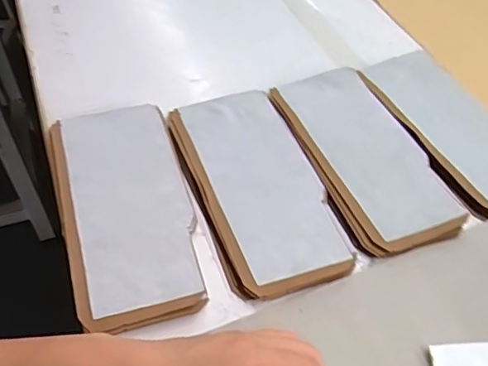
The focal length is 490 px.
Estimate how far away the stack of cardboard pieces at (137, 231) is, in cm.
42.5
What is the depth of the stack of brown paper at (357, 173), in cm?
48.0
